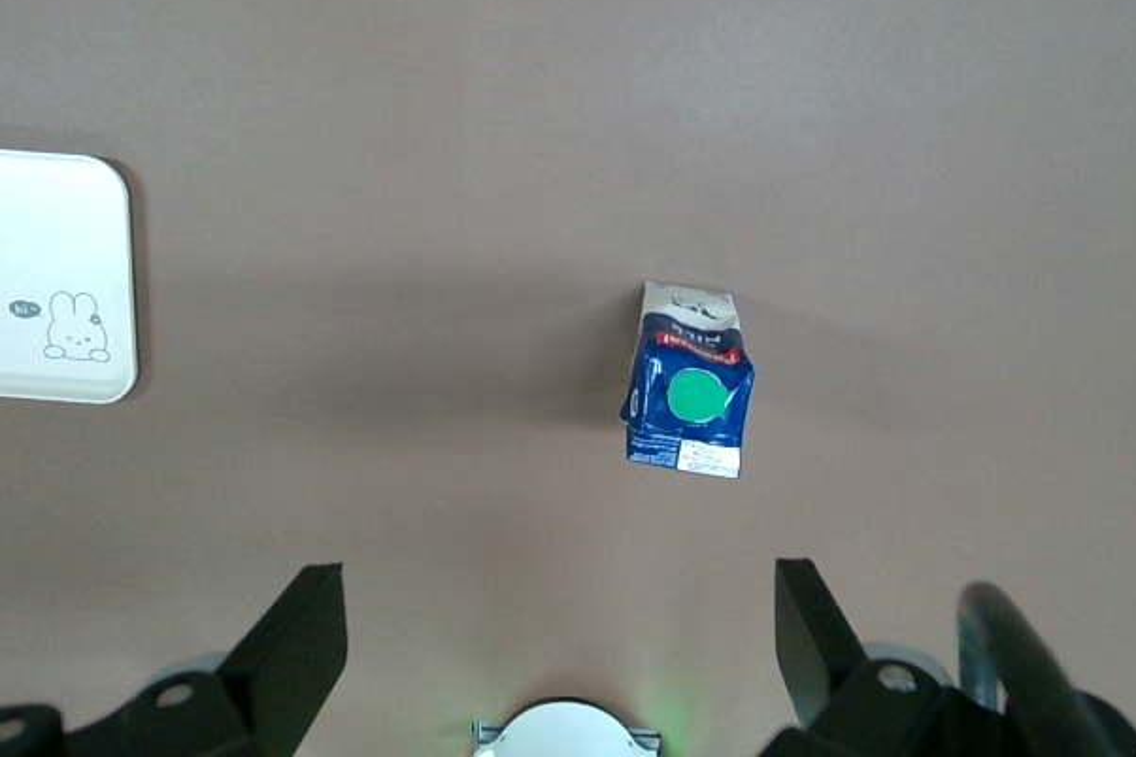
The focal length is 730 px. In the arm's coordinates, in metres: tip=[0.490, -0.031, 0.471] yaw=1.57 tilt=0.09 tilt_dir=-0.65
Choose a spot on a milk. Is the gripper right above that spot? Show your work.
Milk: pixel (691, 387)
Going straight down, the gripper lands at: (618, 275)
Offset right in the image ≈ 0.049 m
Offset up in the image ≈ -0.039 m
Image right, in the arm's axes = (cos(yaw), sin(yaw)) = (cos(1.57), sin(1.57)) = (0.001, 1.000)
Image up, in the arm's axes = (-sin(yaw), cos(yaw)) = (-1.000, 0.001)
Move = offset right · image right + offset up · image up = 0.049 · (0.001, 1.000) + (-0.039) · (-1.000, 0.001) = (0.039, 0.049) m
Target = tip + move = (0.490, -0.031) + (0.039, 0.049) = (0.529, 0.018) m
Distance to move = √(0.039² + 0.049²) = 0.063 m
Lined up (within 0.02 m)? 0.063 ≥ 0.02, so no
